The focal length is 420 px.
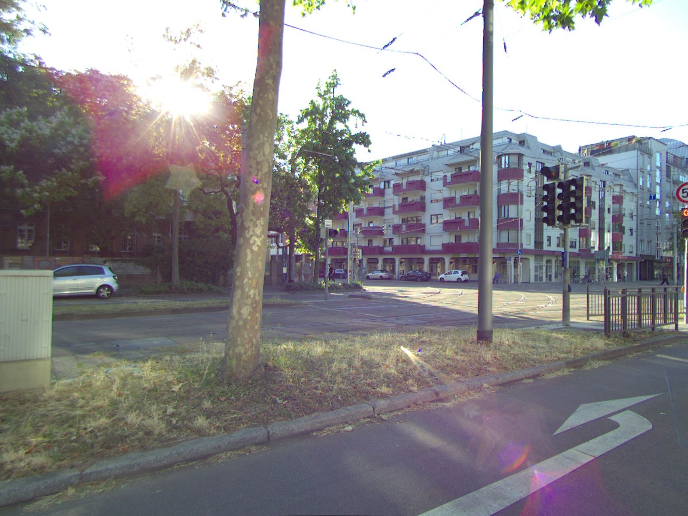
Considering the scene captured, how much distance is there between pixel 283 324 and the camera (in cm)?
1066

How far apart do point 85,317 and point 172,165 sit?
870cm

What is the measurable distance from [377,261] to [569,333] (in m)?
55.3

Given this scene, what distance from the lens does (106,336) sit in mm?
8691

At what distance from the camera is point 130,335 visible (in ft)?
28.8

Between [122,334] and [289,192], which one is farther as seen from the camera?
[289,192]

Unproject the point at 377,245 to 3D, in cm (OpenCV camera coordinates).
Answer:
(494, -181, 6242)

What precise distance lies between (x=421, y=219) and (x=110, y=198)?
38828mm

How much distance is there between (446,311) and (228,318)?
11.0 m

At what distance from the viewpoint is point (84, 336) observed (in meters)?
8.68

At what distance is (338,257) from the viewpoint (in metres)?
75.8

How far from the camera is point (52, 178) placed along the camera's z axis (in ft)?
68.4

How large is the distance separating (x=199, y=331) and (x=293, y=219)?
18.6 meters

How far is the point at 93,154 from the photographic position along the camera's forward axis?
839 inches

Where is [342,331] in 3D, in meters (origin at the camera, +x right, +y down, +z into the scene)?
(-0.04, 1.45, 8.65)

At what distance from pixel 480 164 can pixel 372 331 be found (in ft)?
12.4

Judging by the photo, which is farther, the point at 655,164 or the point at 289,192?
the point at 655,164

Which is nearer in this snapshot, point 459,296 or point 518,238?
point 459,296

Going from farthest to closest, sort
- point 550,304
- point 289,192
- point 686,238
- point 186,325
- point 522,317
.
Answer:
point 686,238, point 289,192, point 550,304, point 522,317, point 186,325

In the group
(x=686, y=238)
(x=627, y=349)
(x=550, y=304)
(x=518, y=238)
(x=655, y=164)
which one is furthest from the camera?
(x=655, y=164)

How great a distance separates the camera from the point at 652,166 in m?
77.7

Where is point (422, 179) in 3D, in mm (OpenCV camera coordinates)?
(10692, -10256, 57871)

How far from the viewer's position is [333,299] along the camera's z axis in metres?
18.2
